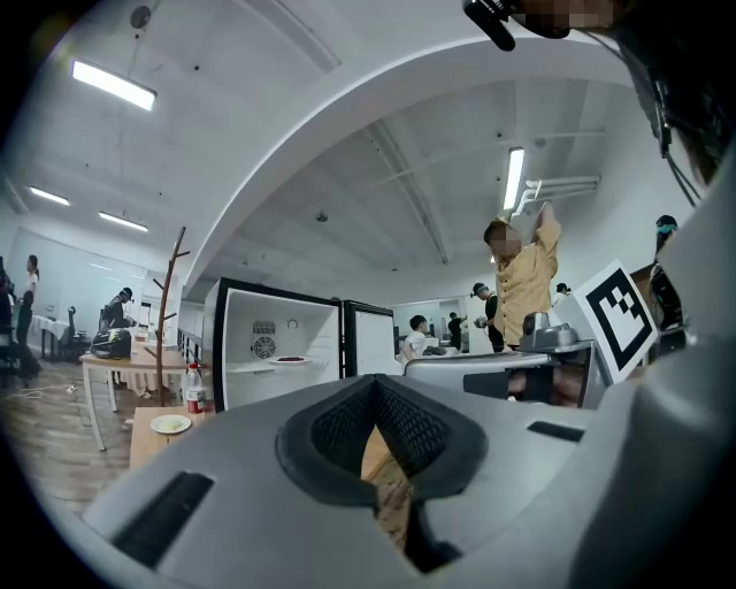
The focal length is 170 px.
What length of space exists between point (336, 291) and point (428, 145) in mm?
4647

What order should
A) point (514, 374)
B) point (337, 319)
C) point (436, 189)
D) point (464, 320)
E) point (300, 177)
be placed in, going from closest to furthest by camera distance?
point (514, 374)
point (337, 319)
point (300, 177)
point (436, 189)
point (464, 320)

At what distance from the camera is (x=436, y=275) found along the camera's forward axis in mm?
5436

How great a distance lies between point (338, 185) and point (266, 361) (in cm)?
282.4

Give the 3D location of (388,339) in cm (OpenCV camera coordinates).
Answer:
(8.9, 23.0, 82.1)

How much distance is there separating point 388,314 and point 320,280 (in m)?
4.913

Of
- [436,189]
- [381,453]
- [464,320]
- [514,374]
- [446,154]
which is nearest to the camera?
[514,374]

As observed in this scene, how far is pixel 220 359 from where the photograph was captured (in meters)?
0.299

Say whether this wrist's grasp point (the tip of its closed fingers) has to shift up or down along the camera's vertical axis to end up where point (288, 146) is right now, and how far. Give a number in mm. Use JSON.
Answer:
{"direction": "up", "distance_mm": 894}

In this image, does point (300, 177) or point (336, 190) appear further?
point (336, 190)

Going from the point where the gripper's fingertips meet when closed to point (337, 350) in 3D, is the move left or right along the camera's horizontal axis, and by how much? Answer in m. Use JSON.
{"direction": "left", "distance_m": 0.121}

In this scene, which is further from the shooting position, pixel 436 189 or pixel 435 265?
pixel 435 265

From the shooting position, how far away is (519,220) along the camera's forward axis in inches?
104.55

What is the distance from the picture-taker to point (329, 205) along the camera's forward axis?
291.6 cm

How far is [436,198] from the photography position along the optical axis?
2808 mm

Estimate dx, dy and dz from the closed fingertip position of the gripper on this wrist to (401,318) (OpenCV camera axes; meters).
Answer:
(1.015, 0.755, 5.303)

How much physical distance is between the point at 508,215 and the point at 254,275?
20.023 ft

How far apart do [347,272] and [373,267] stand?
824mm

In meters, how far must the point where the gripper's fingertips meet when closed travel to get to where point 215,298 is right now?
0.430

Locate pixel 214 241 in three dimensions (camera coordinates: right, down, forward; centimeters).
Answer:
(-180.2, -60.2, 157.3)

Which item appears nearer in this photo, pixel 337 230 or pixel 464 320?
pixel 337 230

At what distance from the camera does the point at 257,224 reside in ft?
10.013

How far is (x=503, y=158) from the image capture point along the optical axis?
1.779 metres

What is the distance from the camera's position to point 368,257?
15.714 feet

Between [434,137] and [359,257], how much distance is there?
11.223ft

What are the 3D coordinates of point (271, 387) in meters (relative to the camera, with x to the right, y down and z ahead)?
(-0.362, 0.351, 0.547)

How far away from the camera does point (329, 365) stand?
59.1cm
